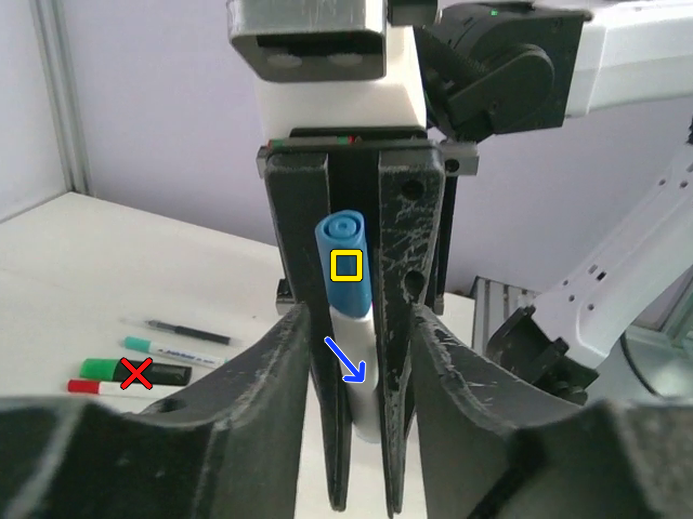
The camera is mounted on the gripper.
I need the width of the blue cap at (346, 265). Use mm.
11mm

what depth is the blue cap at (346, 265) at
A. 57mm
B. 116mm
B

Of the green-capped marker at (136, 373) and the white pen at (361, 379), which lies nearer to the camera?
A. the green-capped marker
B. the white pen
B

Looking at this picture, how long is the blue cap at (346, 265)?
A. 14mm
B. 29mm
B

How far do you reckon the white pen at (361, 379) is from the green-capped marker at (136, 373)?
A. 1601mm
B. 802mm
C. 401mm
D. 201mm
C

